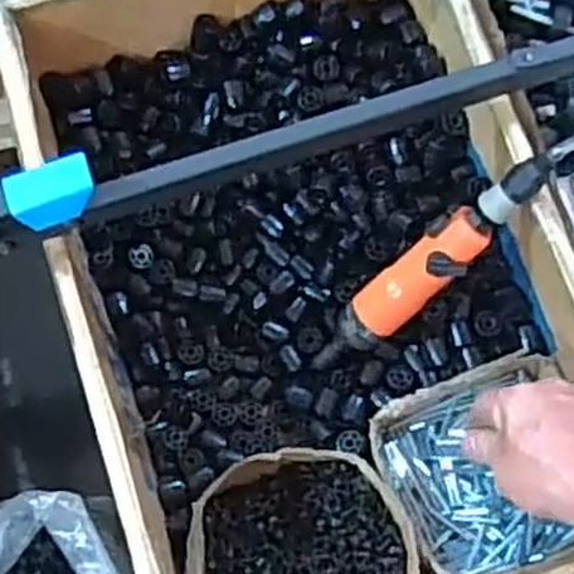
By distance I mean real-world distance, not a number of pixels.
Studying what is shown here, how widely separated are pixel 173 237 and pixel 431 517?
1.021 ft

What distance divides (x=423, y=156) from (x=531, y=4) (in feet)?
0.573

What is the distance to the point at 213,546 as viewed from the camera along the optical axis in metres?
0.723

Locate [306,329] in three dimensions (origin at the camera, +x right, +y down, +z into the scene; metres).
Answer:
(0.016, 0.036, 0.785)

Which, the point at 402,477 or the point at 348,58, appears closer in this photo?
the point at 402,477

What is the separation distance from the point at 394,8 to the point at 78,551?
0.519 meters

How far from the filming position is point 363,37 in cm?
81.2

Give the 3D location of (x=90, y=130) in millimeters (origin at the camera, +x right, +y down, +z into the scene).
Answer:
(-164, -129, 789)

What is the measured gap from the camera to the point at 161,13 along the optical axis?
78.4 cm

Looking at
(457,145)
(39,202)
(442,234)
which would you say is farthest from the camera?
(457,145)

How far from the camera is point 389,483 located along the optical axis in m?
0.693

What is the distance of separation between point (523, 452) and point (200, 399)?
288 millimetres

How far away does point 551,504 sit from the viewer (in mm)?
574

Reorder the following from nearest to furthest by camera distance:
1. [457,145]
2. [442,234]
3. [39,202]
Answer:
1. [39,202]
2. [442,234]
3. [457,145]

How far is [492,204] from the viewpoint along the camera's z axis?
0.675 meters

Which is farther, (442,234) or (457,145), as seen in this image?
(457,145)

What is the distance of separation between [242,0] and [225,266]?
0.221 m

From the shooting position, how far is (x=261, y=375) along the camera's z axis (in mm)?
787

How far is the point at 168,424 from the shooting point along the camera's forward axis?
0.754 meters

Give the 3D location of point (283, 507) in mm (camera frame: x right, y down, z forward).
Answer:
(-3, 174, 731)

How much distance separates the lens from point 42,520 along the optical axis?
1.986ft

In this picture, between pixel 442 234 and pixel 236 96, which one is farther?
pixel 236 96

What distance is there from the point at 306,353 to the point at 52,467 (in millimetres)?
327
